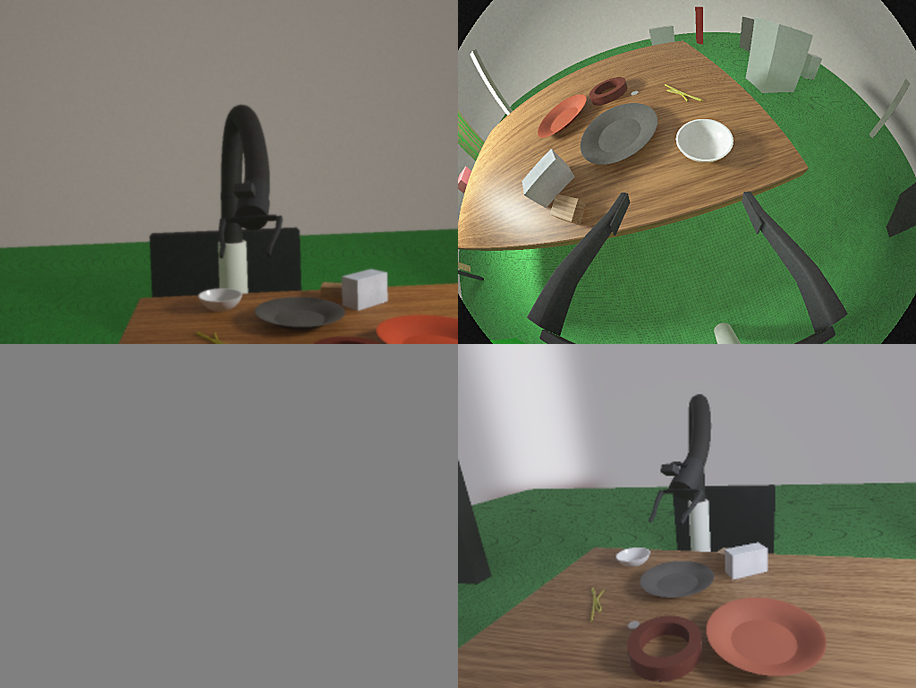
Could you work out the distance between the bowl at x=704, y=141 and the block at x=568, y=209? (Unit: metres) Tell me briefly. Estimated: 0.244 m.
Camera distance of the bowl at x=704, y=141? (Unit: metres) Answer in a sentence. The depth is 0.265 m.
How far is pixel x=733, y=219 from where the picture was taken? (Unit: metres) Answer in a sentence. Pixel x=733, y=219 sits about 0.842 m away.
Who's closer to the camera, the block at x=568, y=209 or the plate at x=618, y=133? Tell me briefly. Going with the block.
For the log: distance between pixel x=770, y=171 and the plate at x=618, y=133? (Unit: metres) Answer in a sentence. It's about 0.279 m.
